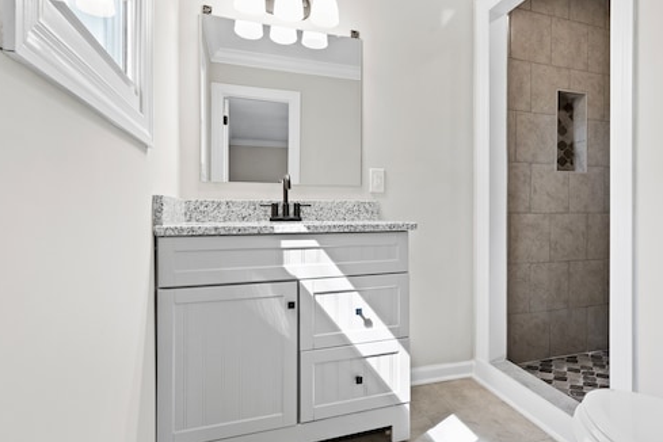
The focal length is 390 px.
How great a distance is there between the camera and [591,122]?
2.41 metres

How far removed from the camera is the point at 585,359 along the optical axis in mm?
2343

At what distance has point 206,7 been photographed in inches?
74.3

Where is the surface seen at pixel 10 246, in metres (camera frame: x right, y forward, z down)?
(-0.39, 0.53, 0.03)

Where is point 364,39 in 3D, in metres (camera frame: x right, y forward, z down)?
(0.18, 2.06, -0.95)

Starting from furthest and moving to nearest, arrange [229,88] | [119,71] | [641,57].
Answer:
[229,88] > [641,57] > [119,71]

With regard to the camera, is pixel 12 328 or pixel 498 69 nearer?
pixel 12 328

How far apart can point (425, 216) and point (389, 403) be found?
1.00 m

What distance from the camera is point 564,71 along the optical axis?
238 cm

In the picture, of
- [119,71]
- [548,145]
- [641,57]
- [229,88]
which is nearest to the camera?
[119,71]

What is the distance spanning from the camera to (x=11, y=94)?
20.6 inches

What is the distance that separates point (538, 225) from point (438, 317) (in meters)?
0.88

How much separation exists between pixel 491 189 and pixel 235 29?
1.53 meters

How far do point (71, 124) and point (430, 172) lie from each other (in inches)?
69.0

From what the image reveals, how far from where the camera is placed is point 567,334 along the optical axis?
7.84 ft

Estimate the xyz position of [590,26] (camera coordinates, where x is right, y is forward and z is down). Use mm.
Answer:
(1704, 2435, -1278)

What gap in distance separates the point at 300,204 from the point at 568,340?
1.93 meters

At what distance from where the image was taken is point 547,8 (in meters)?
2.35

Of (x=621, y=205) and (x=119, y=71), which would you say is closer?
(x=119, y=71)

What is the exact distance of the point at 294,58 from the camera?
198 centimetres

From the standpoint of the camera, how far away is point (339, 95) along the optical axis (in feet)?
6.64

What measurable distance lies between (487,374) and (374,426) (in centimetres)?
87
